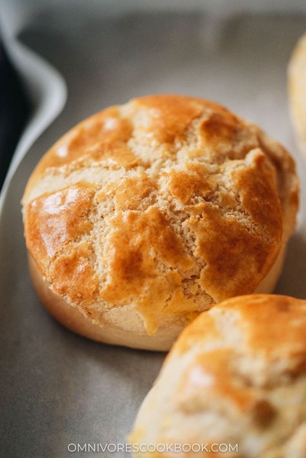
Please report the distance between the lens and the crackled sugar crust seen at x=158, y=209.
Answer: Its depth is about 0.248 meters.
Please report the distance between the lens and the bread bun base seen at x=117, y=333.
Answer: Its depth is about 0.258 meters.
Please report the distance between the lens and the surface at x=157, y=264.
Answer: Its depth is about 0.243 meters.
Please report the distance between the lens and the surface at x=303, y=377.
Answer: Its depth is about 0.206 meters.
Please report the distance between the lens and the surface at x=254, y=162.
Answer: Its depth is about 0.265 meters.
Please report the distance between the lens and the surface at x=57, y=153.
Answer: Its depth is about 0.277 meters.
